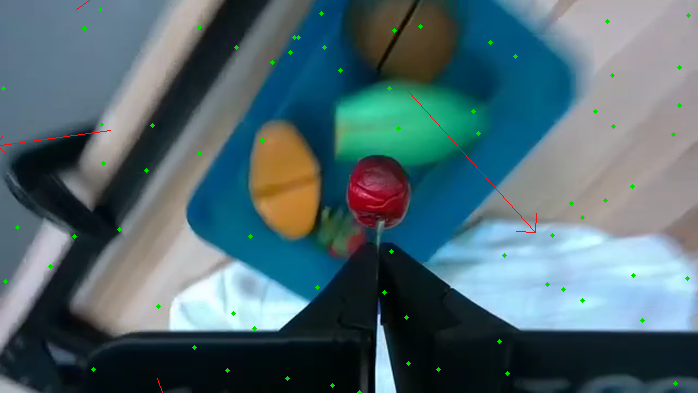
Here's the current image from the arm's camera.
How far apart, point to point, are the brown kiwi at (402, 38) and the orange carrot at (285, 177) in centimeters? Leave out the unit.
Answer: 10.2
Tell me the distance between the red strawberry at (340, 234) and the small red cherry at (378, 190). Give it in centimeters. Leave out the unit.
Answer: 13.5
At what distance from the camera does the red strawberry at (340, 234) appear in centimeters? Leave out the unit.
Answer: 24.0
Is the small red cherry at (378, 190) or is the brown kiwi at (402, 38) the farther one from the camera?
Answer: brown kiwi
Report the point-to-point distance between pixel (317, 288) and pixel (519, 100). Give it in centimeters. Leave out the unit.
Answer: 16.5
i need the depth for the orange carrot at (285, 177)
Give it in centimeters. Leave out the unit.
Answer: 21.5
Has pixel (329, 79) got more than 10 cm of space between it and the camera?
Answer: Yep.
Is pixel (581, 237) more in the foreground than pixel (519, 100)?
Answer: Nope.
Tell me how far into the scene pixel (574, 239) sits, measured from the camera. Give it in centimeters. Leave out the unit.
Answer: 25.4
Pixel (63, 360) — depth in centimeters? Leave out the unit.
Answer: 29.6
